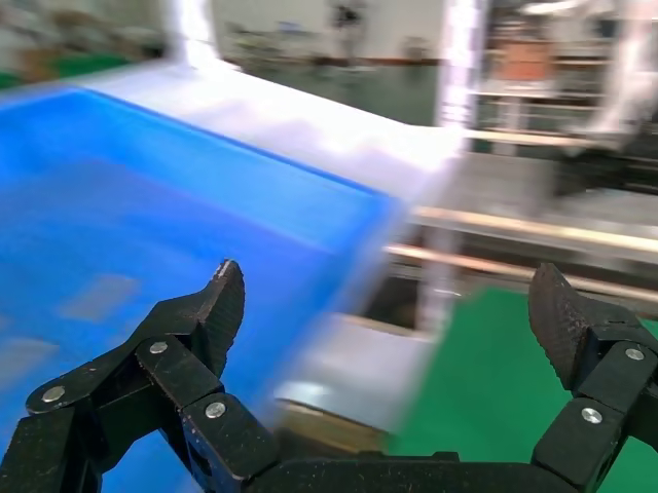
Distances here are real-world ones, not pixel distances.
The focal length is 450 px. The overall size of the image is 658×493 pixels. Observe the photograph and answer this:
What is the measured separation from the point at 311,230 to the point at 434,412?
33.2 centimetres

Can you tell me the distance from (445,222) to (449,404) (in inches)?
21.73

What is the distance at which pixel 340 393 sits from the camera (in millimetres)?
730

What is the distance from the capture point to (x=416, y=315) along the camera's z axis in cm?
141.4

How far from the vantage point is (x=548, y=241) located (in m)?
0.984

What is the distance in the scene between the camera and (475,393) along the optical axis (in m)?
0.611

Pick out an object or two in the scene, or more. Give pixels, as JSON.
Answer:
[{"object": "tray", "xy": [32, 204]}]

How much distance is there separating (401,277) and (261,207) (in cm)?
119.6

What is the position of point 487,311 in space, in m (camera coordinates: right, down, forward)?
(0.278, 0.114, 0.760)

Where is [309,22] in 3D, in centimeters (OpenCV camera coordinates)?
(-21.8, -271.3, 544.8)

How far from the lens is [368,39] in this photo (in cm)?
537.5

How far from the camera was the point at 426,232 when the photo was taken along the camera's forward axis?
1.098 m

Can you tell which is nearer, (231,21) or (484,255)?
(484,255)

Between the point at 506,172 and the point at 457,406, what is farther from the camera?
the point at 506,172

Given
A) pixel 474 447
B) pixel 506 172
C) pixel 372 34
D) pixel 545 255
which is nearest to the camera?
pixel 474 447

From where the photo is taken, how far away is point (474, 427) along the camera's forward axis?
1.846 feet

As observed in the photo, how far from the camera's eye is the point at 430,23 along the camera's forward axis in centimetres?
507.0

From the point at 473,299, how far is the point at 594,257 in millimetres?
357
